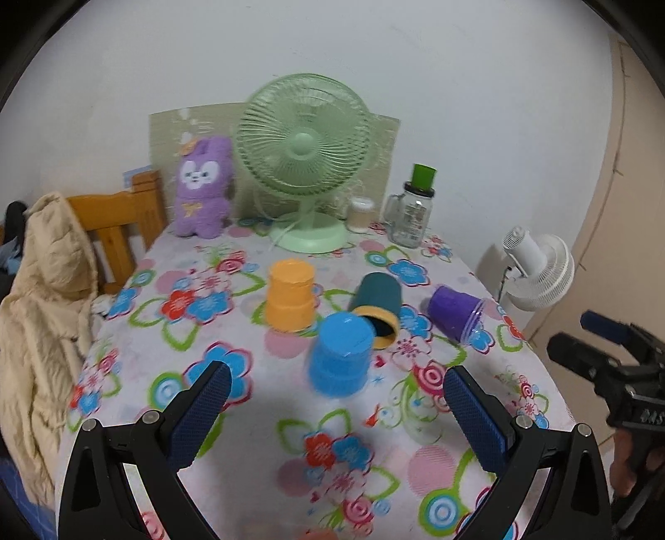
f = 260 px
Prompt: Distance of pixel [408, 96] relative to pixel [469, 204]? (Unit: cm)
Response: About 38.0 cm, straight-line.

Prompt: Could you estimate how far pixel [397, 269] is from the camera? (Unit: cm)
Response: The depth is 48.8 cm.

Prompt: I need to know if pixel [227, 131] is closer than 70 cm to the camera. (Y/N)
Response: Y

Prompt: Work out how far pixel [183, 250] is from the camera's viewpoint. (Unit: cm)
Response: I'd say 45.1 cm.

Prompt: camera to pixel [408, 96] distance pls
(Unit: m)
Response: Roughly 0.466 m.

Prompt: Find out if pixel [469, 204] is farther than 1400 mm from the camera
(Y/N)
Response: N

